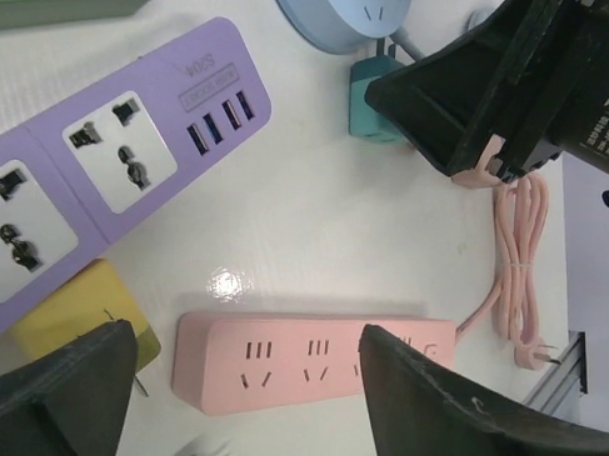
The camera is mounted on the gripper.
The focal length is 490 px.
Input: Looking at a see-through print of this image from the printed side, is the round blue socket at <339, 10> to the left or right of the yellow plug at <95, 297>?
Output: right
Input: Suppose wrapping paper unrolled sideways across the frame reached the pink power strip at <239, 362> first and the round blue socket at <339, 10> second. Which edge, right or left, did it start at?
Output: left
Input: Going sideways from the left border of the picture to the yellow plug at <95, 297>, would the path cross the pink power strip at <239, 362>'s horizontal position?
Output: no
